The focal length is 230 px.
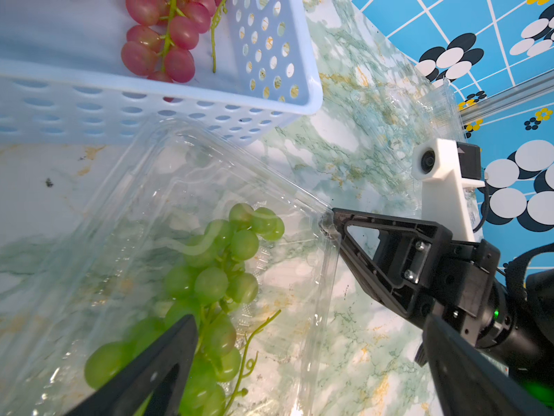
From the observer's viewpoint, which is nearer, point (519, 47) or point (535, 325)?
point (535, 325)

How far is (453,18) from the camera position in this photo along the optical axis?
15.81 inches

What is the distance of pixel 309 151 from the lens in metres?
0.257

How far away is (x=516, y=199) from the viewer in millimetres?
561

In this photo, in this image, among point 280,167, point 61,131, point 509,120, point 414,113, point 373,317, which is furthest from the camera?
point 509,120

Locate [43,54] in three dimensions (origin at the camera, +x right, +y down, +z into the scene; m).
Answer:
(-0.133, -0.083, 0.148)

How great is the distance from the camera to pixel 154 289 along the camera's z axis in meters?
0.162

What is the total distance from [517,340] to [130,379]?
22.8 centimetres

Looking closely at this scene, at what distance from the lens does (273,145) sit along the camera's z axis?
230mm

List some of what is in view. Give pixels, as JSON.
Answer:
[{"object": "clear clamshell", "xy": [134, 201]}]

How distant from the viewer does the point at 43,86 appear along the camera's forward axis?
0.306 feet

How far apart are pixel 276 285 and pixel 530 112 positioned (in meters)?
0.836

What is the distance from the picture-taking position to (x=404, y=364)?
0.940 ft

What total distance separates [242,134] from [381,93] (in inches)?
12.27

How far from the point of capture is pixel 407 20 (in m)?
0.415

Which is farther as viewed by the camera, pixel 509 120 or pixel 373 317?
pixel 509 120

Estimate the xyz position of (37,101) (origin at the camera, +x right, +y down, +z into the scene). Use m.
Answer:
(-0.094, -0.040, 0.103)

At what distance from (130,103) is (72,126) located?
0.039 meters
